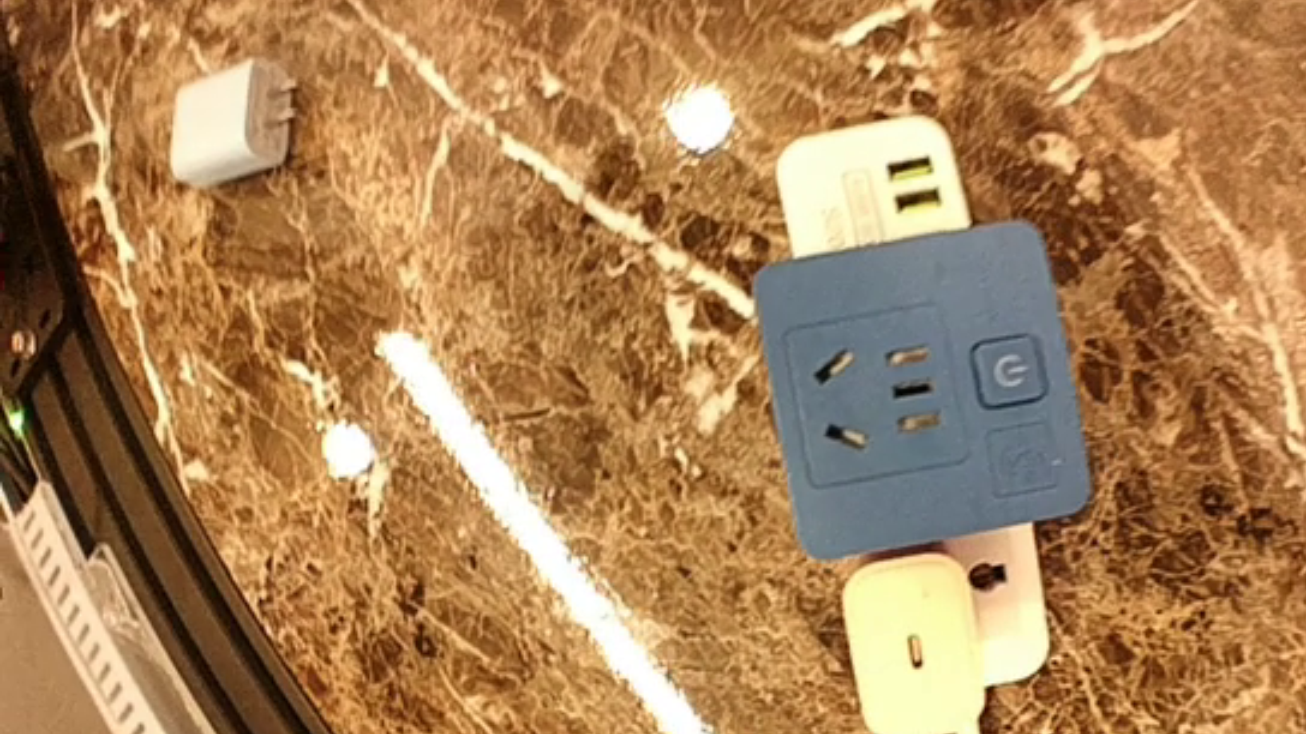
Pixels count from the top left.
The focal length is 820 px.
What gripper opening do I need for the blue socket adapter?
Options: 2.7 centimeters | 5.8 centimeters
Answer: 5.8 centimeters
